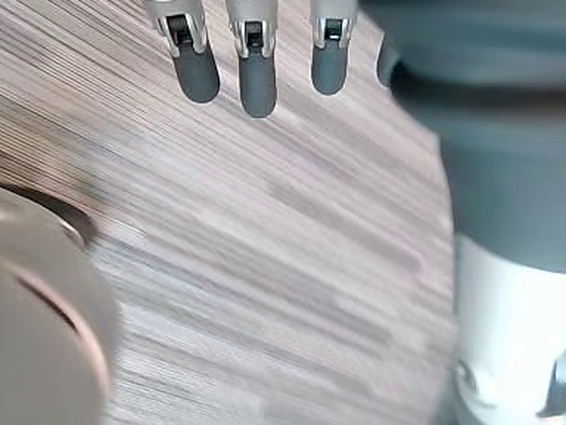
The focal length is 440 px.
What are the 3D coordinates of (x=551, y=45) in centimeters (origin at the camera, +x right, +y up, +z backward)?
(2.8, 1.8, -4.6)

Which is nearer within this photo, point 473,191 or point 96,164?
point 473,191

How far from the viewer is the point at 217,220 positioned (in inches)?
23.38

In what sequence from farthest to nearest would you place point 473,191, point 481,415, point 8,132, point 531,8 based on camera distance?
point 8,132
point 481,415
point 473,191
point 531,8

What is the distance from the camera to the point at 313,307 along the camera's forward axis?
68.2 cm

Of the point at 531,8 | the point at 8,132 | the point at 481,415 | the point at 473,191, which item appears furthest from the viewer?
the point at 8,132

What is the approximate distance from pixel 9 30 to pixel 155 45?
0.153 meters

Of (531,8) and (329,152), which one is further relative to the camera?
(329,152)

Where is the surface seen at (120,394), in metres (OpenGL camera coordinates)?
(-0.201, -0.222, -0.567)

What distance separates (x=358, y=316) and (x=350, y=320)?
0.057ft

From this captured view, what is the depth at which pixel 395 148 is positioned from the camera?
28.22 inches

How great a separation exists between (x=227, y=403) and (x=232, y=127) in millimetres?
379

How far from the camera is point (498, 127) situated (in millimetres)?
56

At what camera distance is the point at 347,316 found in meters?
0.713

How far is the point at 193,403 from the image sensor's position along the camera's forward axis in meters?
0.615

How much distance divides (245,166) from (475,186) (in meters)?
0.543

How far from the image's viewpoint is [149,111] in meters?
0.533

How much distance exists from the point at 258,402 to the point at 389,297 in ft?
0.860

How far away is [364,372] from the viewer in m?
0.742

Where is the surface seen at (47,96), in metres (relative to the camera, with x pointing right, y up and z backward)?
(-0.262, 0.129, -0.479)

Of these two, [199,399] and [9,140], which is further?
[199,399]

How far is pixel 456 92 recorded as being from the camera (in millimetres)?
58

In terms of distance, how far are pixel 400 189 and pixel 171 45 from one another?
0.623m
